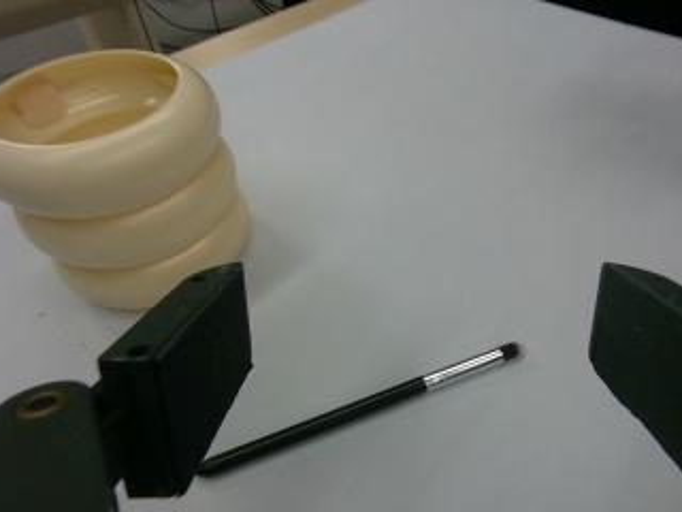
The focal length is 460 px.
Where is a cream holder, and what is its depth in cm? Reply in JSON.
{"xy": [96, 150], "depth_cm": 17.2}
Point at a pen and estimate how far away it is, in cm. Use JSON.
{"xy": [303, 432], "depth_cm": 19.3}
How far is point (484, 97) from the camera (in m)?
0.382
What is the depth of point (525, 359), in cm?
22.2
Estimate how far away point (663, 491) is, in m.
0.183
